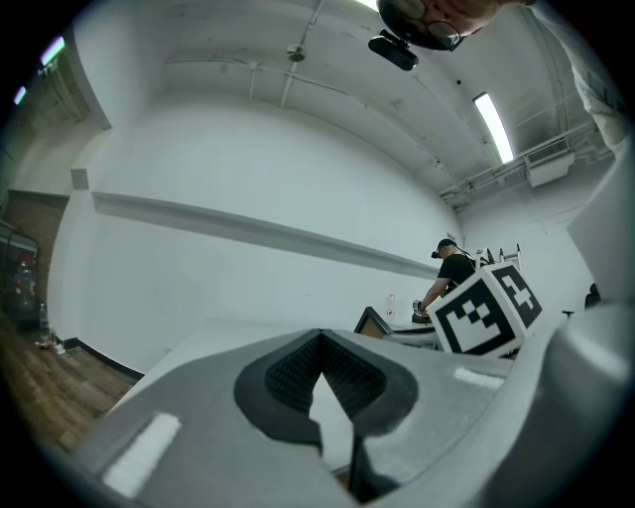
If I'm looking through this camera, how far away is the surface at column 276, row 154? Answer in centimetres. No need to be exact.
roughly 114 cm

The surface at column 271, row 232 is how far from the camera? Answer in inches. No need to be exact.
roughly 45 in

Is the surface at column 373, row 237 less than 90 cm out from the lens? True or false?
false

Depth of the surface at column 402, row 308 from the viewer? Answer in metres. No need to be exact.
roughly 1.55 m

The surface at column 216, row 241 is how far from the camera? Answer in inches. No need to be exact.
roughly 38 in

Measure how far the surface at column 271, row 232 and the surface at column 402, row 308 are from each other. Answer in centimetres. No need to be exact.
roughly 161 cm

